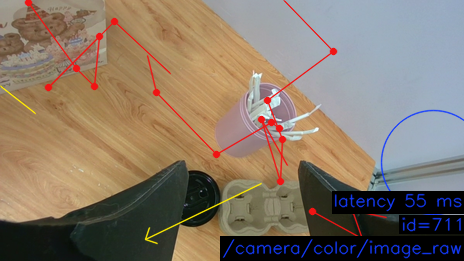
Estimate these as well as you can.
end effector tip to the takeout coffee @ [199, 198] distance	30.0cm
